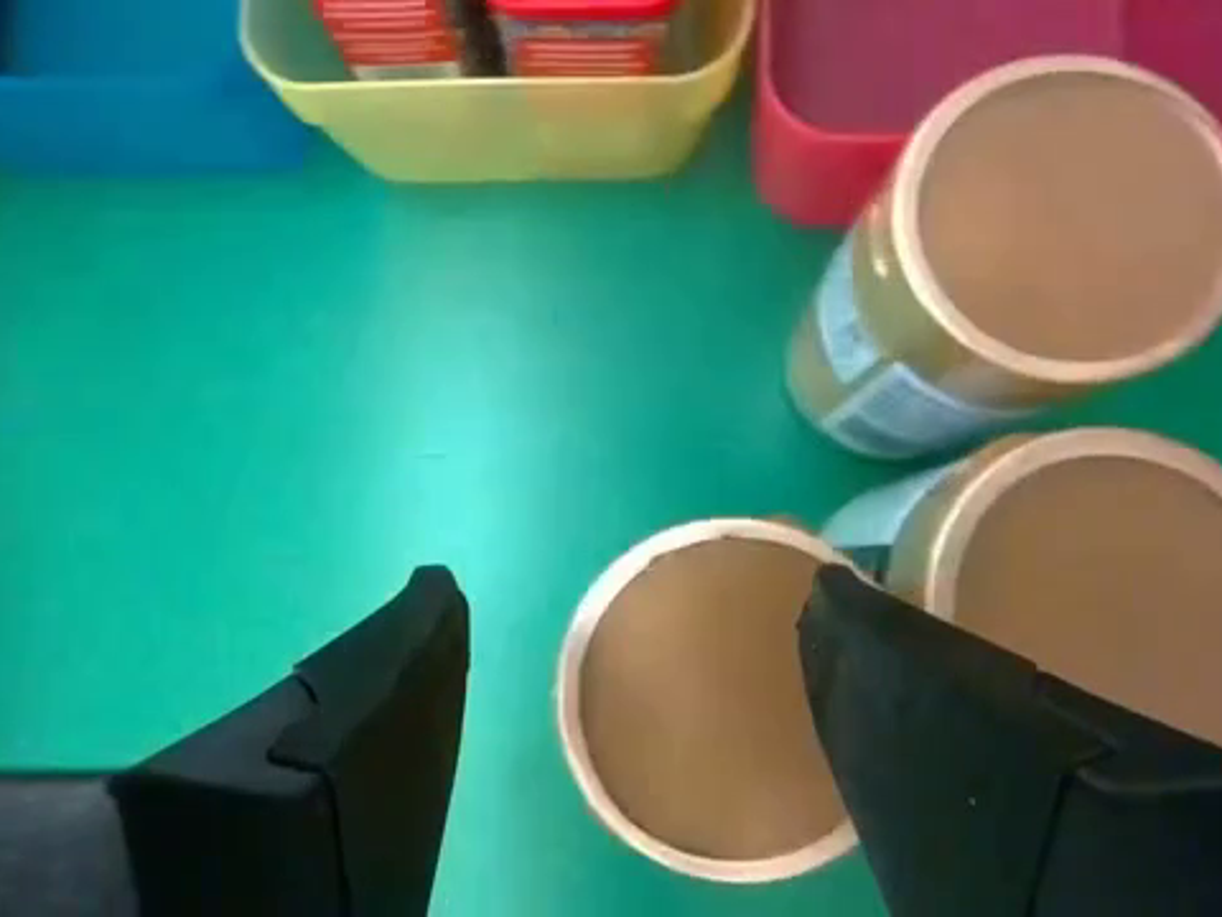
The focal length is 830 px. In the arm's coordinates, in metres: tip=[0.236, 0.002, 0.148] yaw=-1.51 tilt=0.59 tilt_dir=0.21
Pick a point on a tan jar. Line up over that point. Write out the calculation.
Tan jar: at (1083, 543)
Spot straight below the gripper: (633, 622)
Gap right in the picture ≈ 0.075 m
Gap up in the picture ≈ 0.012 m
Picture right, in the arm's axes = (cos(yaw), sin(yaw)) = (cos(-1.51), sin(-1.51)) = (0.061, -0.998)
Picture up, in the arm's axes = (-sin(yaw), cos(yaw)) = (0.998, 0.061)
Move = gap right * picture right + gap up * picture up = 0.075 * (0.061, -0.998) + 0.012 * (0.998, 0.061) = (0.017, -0.074) m
Target = tip + move = (0.236, 0.002) + (0.017, -0.074) = (0.253, -0.072) m
Distance to move = sqrt(0.017^2 + (-0.074)^2) = 0.076 m
Lined up to begin with (within 0.02 m)? 0.076 >= 0.02, so no
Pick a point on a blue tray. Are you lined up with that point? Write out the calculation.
Blue tray: at (52, 85)
Spot straight below the gripper: (633, 622)
Gap right in the picture ≈ -0.148 m
Gap up in the picture ≈ 0.139 m
Picture right, in the arm's axes = (cos(yaw), sin(yaw)) = (cos(-1.51), sin(-1.51)) = (0.061, -0.998)
Picture up, in the arm's axes = (-sin(yaw), cos(yaw)) = (0.998, 0.061)
Move = gap right * picture right + gap up * picture up = -0.148 * (0.061, -0.998) + 0.139 * (0.998, 0.061) = (0.130, 0.156) m
Target = tip + move = (0.236, 0.002) + (0.130, 0.156) = (0.366, 0.158) m
Distance to move = sqrt(0.130^2 + 0.156^2) = 0.203 m
Lined up (within 0.02 m)? 0.203 >= 0.02, so no
